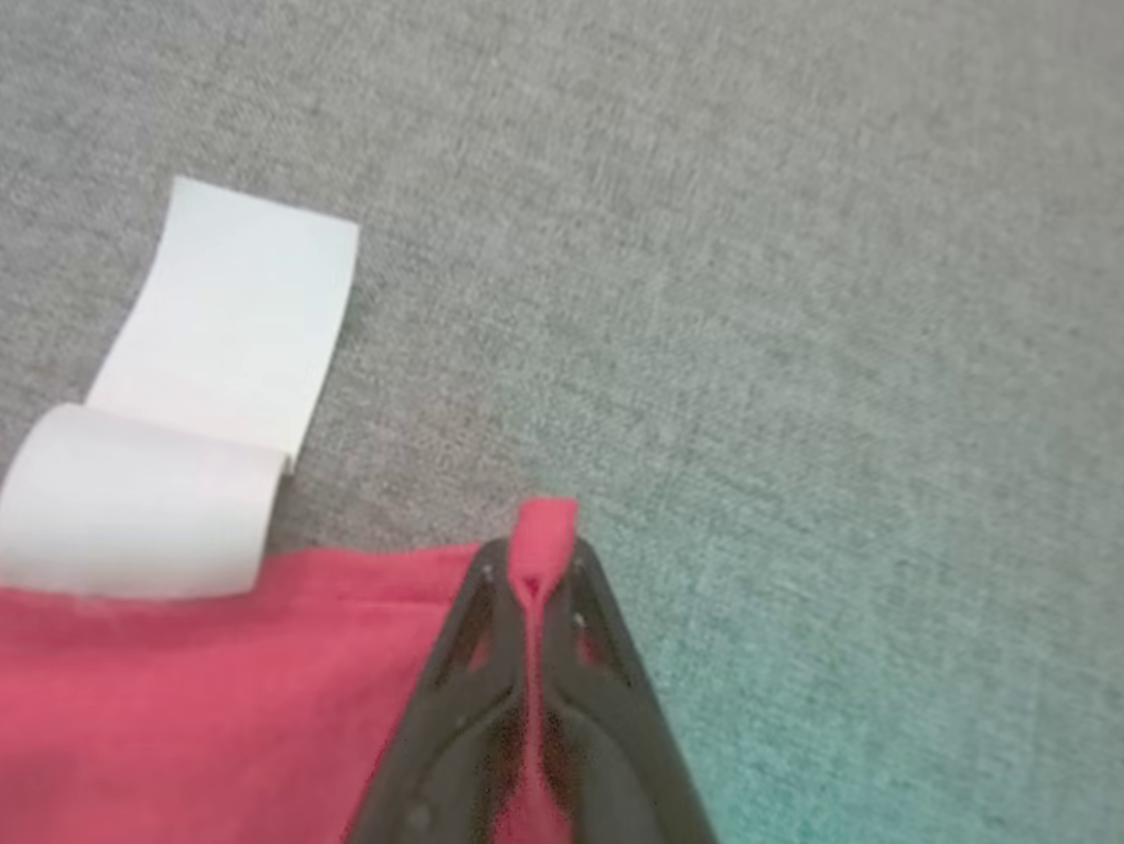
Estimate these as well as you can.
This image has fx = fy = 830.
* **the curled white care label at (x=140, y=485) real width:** 2.7 cm
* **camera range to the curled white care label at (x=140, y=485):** 8.9 cm
